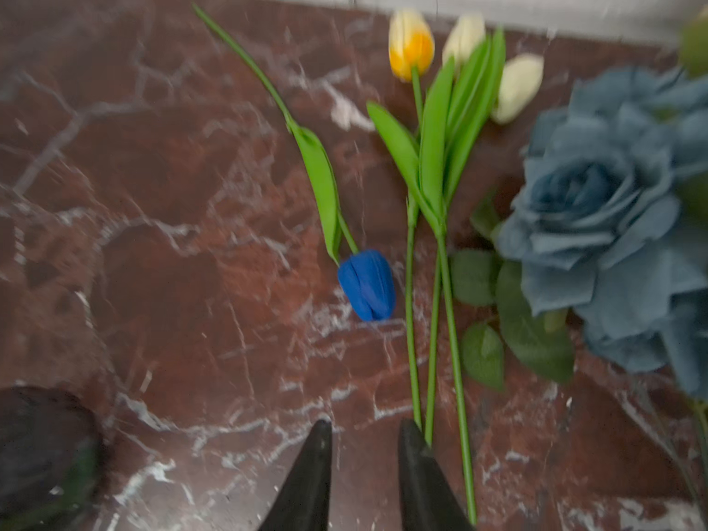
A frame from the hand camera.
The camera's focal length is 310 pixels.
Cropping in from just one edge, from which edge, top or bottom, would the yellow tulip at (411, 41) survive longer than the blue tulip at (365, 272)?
Bottom
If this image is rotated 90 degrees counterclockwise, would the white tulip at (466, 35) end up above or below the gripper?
Above
